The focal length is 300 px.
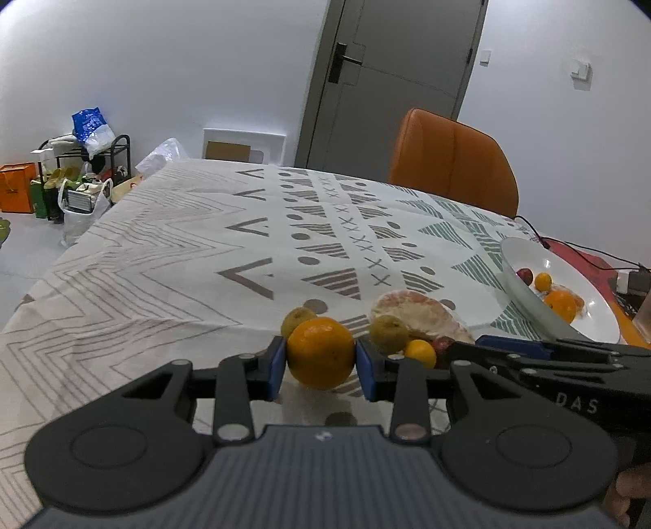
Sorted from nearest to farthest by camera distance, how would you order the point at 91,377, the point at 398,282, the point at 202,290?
the point at 91,377 < the point at 202,290 < the point at 398,282

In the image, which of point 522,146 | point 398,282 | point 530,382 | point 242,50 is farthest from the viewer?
point 242,50

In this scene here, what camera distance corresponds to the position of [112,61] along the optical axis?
1.063m

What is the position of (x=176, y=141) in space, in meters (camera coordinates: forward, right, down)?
(1.341, -0.762, -0.679)

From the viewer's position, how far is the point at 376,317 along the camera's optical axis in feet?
0.668

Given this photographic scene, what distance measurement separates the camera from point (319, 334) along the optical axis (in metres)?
0.133

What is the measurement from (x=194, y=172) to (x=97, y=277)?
253mm

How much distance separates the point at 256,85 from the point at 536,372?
166.0cm

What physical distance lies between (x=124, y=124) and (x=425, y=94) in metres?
1.737

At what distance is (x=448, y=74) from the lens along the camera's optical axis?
1.373 m

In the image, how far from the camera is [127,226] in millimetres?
252

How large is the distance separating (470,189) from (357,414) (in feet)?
2.757

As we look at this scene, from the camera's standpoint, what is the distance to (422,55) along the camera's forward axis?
130.5 centimetres

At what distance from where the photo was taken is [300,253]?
0.270m

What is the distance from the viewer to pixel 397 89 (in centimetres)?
142.3

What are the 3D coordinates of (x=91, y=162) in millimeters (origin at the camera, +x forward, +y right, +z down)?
(1261, -1314, -622)

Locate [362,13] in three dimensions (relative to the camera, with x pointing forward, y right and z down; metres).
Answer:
(1.144, 0.207, -1.351)

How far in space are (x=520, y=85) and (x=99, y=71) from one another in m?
2.219

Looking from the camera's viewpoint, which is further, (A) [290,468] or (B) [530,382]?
(B) [530,382]

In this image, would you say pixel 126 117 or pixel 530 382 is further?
pixel 126 117

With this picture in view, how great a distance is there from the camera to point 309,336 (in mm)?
133

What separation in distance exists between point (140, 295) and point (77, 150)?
1.737 meters

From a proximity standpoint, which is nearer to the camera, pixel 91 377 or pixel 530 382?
pixel 530 382
